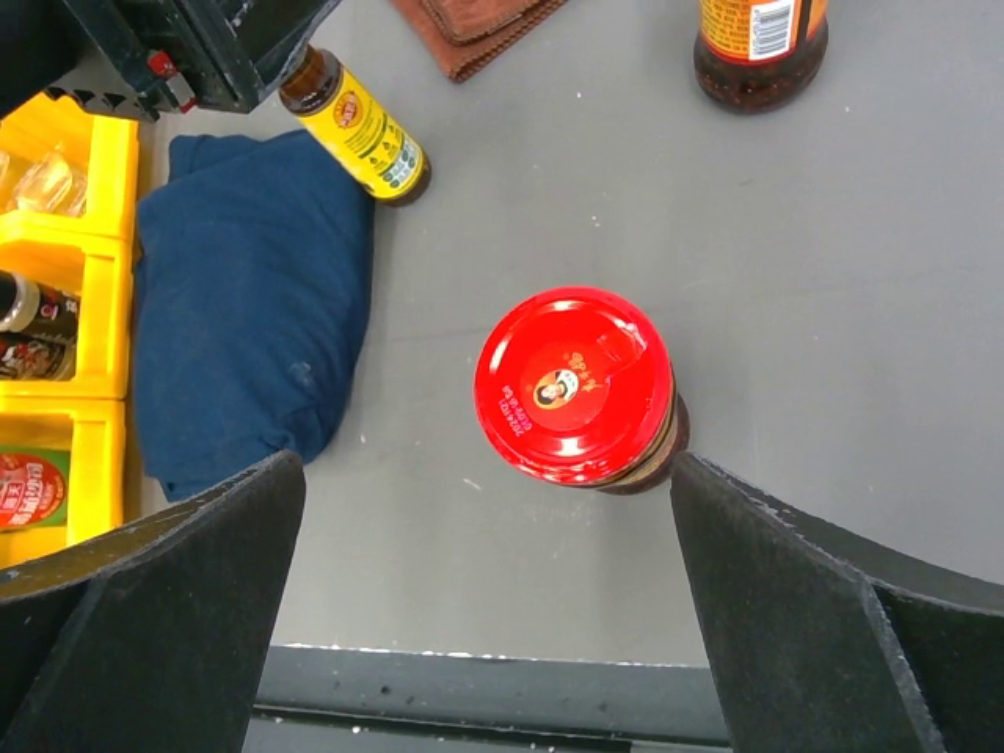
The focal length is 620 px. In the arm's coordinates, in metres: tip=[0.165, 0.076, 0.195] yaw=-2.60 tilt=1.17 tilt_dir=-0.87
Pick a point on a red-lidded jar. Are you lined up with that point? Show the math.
Red-lidded jar: pixel (581, 407)
Going straight down, the gripper lands at: (547, 485)
Offset right in the image ~ 0.013 m
Offset up in the image ~ 0.024 m
Image right, in the arm's axes = (cos(yaw), sin(yaw)) = (cos(-2.60), sin(-2.60)) = (-0.857, -0.516)
Image up, in the arm's axes = (-sin(yaw), cos(yaw)) = (0.516, -0.857)
Move = offset right * image right + offset up * image up = 0.013 * (-0.857, -0.516) + 0.024 * (0.516, -0.857) = (0.001, -0.027) m
Target = tip + move = (0.165, 0.076) + (0.001, -0.027) = (0.166, 0.049) m
Length of the move = sqrt(0.001**2 + (-0.027)**2) = 0.027 m
Lined up (within 0.02 m)? 0.027 >= 0.02, so no
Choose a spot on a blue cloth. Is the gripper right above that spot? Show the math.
Blue cloth: pixel (256, 234)
Going straight down, the gripper lands at: (547, 485)
Offset right in the image ~ -0.217 m
Offset up in the image ~ 0.176 m
Image right, in the arm's axes = (cos(yaw), sin(yaw)) = (cos(-2.60), sin(-2.60)) = (-0.857, -0.516)
Image up, in the arm's axes = (-sin(yaw), cos(yaw)) = (0.516, -0.857)
Move = offset right * image right + offset up * image up = -0.217 * (-0.857, -0.516) + 0.176 * (0.516, -0.857) = (0.277, -0.039) m
Target = tip + move = (0.165, 0.076) + (0.277, -0.039) = (0.442, 0.037) m
Length of the move = sqrt(0.277**2 + (-0.039)**2) = 0.280 m
Lined up (within 0.02 m)? 0.280 >= 0.02, so no
